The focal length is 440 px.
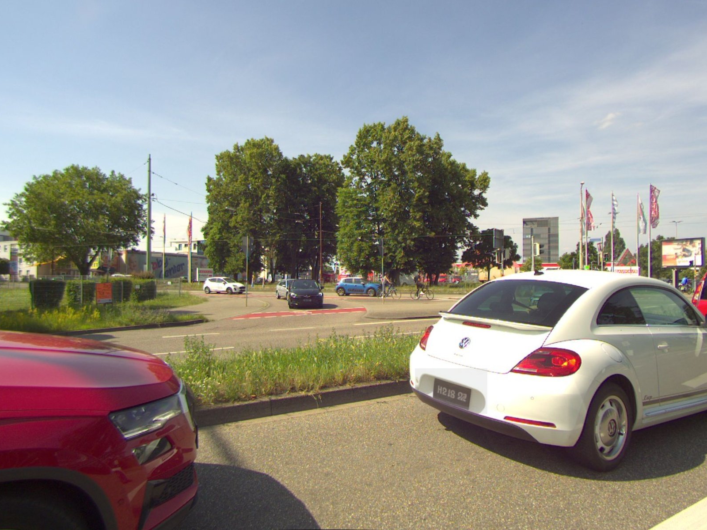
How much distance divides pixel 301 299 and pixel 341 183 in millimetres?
44955

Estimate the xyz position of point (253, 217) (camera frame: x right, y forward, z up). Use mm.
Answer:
(-15648, 67518, 7148)

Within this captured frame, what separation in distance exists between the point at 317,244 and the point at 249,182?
15475 millimetres

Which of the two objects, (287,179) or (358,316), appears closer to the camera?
(358,316)

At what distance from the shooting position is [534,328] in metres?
3.50

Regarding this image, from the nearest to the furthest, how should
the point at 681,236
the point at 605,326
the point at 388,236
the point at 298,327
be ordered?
the point at 605,326 < the point at 298,327 < the point at 681,236 < the point at 388,236

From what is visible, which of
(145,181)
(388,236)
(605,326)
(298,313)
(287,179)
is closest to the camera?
(605,326)

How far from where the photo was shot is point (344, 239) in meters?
58.8

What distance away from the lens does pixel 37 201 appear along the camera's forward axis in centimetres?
7098

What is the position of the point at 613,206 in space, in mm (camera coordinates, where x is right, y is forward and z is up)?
(32714, 56899, 7138)

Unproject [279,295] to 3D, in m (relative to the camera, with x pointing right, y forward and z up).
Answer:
(-5.35, 30.89, -2.07)

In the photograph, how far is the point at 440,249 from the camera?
6348cm

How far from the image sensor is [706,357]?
4523mm

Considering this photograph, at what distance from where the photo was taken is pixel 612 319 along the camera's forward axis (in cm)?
371

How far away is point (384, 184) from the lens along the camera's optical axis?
57.4m

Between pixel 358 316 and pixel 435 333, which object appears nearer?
pixel 435 333

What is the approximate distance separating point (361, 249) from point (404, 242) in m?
5.82

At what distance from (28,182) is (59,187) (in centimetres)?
452

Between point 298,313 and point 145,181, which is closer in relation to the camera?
point 298,313

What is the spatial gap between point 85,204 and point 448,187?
61511 mm

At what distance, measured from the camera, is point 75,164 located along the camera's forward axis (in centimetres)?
7736

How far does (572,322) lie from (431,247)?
193 ft

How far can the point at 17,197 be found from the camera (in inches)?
2695
